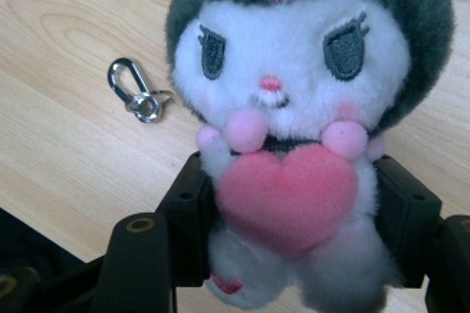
Give me the width of the pink heart seen at (285, 198), please. Answer in centimeters. Roughly is fine. Digits only. -> 3
Of the small plush toy seen at (306, 65) and the silver carabiner seen at (145, 104), which has the smaller depth? -> small plush toy
